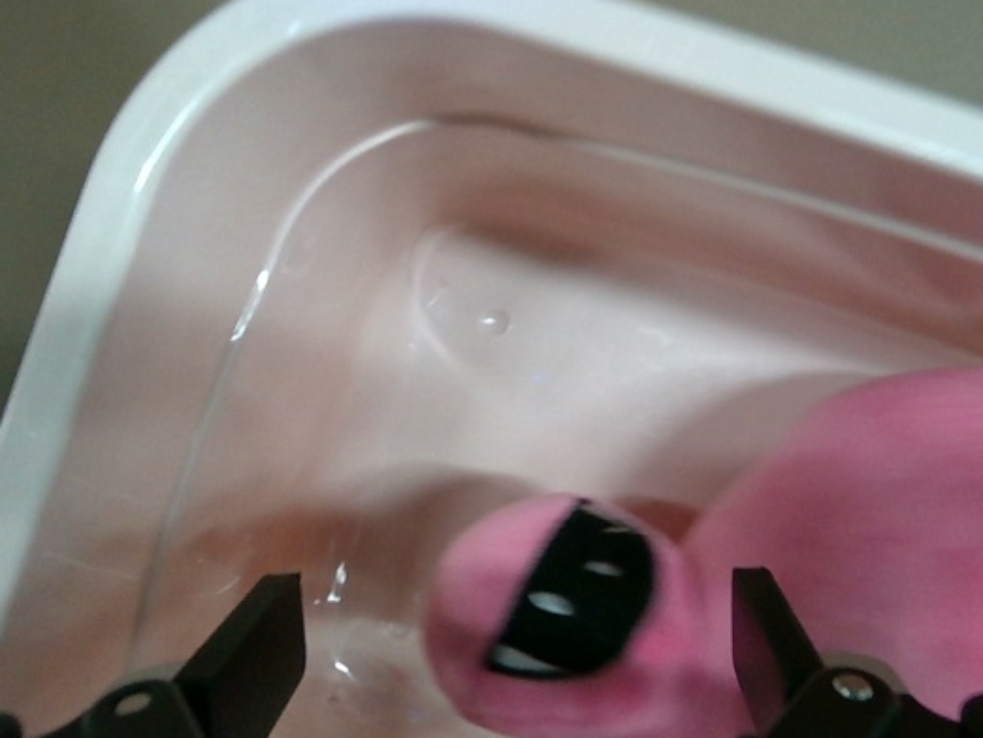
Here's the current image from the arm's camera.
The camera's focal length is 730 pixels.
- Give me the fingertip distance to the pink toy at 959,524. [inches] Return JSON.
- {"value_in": 4.6}
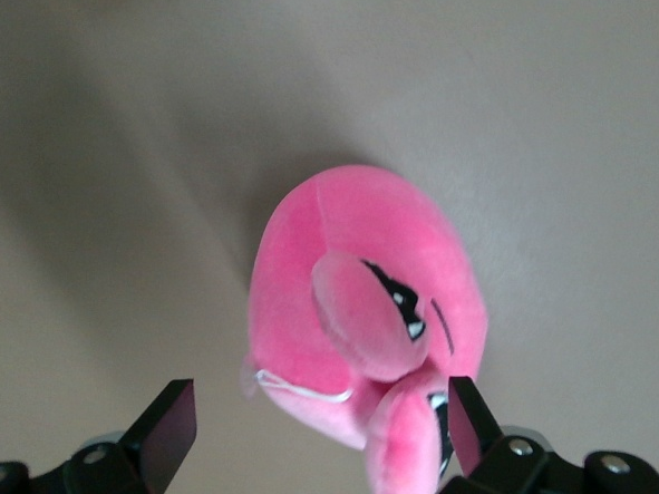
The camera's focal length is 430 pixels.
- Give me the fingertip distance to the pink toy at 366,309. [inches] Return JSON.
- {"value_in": 1.3}
